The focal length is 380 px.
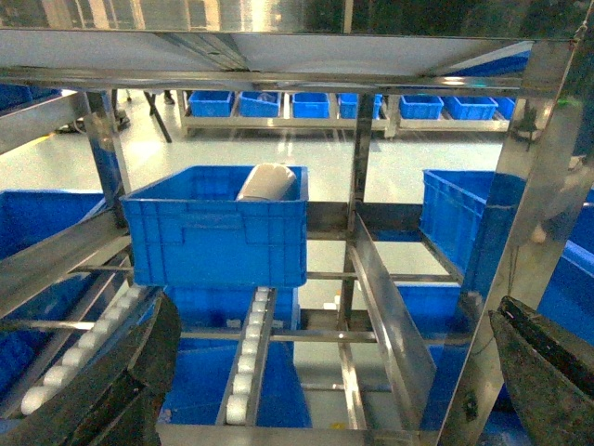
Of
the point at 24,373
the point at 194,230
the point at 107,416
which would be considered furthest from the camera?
the point at 24,373

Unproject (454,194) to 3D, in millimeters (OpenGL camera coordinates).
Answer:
(327, 81, -811)

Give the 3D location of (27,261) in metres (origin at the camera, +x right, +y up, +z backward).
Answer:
(-0.539, -0.058, -0.719)

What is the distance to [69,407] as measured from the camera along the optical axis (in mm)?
67

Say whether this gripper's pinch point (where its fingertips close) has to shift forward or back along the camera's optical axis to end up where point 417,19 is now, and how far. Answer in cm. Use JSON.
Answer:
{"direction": "forward", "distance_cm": 7.3}

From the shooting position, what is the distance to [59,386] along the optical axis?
18.05 inches

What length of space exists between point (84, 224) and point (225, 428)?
2.355 feet

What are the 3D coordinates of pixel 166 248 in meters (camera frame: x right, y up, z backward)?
(-0.244, -0.030, -0.657)

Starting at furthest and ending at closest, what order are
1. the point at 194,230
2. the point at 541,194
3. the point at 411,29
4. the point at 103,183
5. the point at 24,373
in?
the point at 103,183 > the point at 24,373 > the point at 194,230 > the point at 541,194 > the point at 411,29

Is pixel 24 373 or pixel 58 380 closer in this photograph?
pixel 58 380

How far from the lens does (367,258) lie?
2.712 ft

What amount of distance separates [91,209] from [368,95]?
0.891 meters

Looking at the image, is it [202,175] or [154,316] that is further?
[202,175]

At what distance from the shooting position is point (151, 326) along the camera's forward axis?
0.087 m

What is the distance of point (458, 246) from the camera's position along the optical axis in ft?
2.581

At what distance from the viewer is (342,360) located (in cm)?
116.3

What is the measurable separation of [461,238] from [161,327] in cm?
77.6

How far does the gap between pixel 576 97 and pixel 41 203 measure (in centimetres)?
135.0

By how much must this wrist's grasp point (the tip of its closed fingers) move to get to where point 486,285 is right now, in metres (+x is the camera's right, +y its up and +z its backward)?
(0.116, -0.014, -0.154)

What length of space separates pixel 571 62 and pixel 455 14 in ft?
0.214

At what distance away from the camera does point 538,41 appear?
182 millimetres

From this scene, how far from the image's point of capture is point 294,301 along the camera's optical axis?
113.8 centimetres

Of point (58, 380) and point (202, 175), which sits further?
point (202, 175)

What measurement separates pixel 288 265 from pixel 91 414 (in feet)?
1.986

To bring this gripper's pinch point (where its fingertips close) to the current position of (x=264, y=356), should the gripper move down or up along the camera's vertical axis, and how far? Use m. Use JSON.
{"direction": "down", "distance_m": 0.158}

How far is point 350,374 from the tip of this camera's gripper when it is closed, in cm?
104.6

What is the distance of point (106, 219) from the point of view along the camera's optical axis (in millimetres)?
997
